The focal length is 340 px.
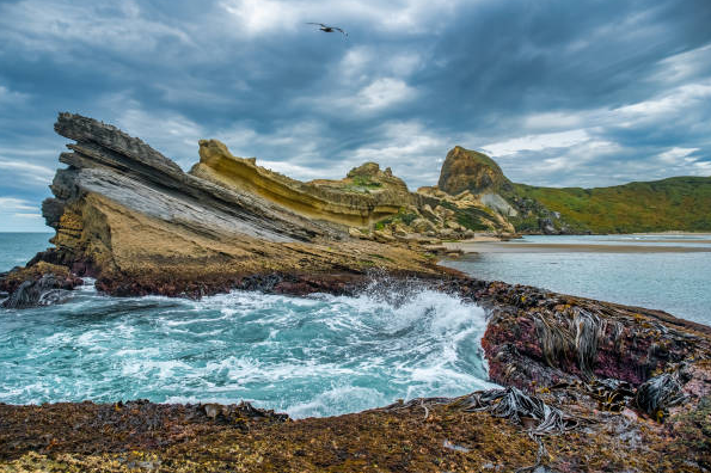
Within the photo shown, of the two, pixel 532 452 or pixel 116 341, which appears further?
pixel 116 341

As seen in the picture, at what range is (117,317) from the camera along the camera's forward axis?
29.9 feet

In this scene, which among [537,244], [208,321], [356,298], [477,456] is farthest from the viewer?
[537,244]

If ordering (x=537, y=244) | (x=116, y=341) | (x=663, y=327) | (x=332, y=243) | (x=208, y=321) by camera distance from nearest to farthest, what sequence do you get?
(x=663, y=327), (x=116, y=341), (x=208, y=321), (x=332, y=243), (x=537, y=244)

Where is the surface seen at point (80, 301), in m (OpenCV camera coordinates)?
(-8.65, 2.06, 10.71)

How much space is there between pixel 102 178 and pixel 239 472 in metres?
16.2

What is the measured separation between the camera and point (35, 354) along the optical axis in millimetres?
6523

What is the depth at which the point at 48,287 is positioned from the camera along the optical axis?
37.8 ft

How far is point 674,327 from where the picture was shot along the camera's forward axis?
6834mm

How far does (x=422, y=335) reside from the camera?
8.13m

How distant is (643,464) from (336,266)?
13567 millimetres

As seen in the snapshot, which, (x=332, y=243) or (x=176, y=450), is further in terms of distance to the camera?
(x=332, y=243)

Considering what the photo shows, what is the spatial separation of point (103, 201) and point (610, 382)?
1643 centimetres

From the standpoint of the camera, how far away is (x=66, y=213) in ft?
49.7

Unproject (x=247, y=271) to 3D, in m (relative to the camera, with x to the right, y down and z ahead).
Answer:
(-4.32, 1.42, 13.75)

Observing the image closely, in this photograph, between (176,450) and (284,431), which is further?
(284,431)

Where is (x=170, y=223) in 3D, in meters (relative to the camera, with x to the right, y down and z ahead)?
(-7.65, -0.51, 14.11)

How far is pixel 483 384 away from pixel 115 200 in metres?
14.8

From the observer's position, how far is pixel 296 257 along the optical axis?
1587 centimetres

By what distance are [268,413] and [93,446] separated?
158 centimetres

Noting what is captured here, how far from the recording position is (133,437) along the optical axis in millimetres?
2982

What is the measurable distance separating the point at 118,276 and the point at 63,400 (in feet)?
28.4

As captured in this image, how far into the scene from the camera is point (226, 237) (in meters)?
15.1
